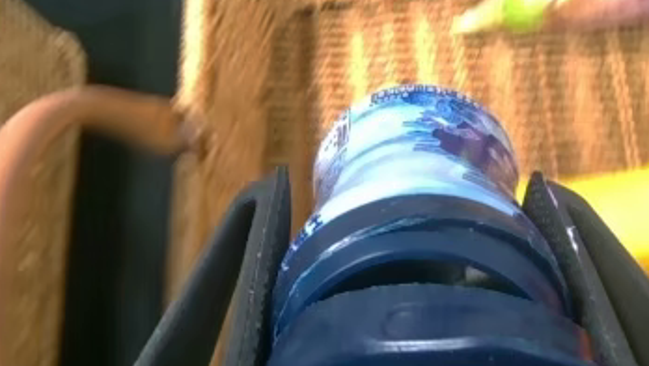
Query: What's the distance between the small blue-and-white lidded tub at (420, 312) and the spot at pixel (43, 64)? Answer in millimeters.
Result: 260 millimeters
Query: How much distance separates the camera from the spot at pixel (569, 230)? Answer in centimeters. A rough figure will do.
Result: 10 centimeters
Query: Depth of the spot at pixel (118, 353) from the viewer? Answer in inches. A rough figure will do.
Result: 10 inches
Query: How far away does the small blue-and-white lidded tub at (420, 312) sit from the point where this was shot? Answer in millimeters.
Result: 73 millimeters
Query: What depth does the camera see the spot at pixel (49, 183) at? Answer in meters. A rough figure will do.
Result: 0.27 meters
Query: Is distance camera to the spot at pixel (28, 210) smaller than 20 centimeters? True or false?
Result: false
